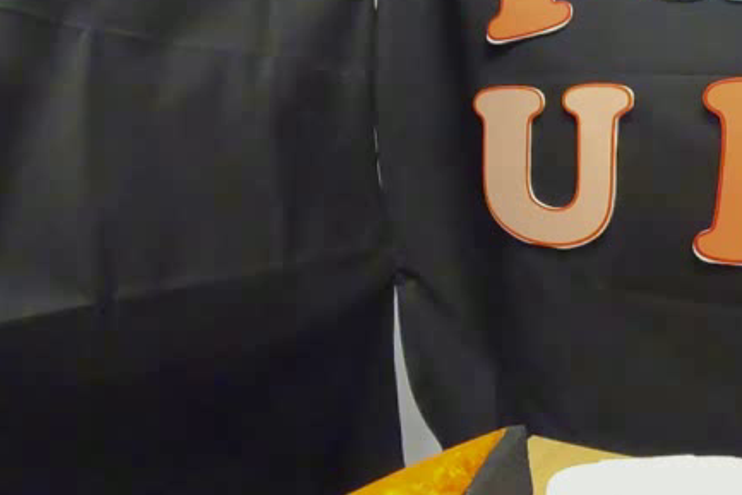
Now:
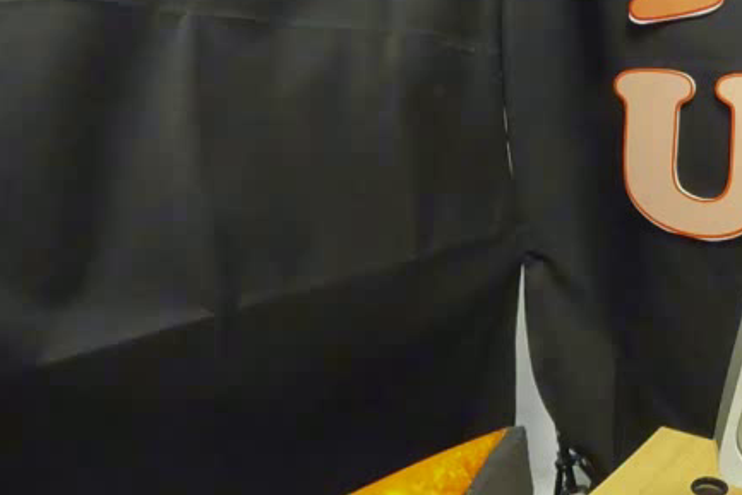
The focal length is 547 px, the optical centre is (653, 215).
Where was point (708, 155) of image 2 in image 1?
[558, 164]
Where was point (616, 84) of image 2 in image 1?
[475, 102]
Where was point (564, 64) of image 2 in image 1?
[432, 85]
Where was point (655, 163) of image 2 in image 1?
[510, 176]
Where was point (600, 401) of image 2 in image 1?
[479, 415]
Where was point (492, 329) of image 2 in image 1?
[367, 344]
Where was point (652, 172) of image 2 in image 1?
[507, 184]
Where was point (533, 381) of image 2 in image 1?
[412, 396]
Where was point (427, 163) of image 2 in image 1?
[297, 177]
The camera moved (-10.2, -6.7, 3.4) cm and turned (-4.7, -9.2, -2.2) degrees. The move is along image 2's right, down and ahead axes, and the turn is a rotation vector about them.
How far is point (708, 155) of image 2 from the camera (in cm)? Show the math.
Match in image 1: (558, 164)
Lens distortion: too large to triangulate
Depth: about 88.7 cm
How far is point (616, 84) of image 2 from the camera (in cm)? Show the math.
Match in image 1: (475, 102)
Lens distortion: too large to triangulate
Depth: about 96.2 cm
